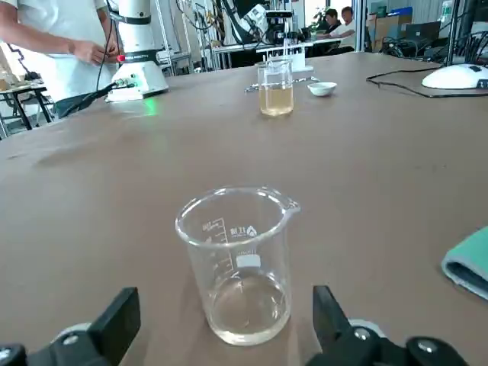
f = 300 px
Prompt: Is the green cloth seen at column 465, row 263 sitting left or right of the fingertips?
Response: Right, no doubt.

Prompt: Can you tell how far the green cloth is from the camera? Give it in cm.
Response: Around 17.8 centimetres.

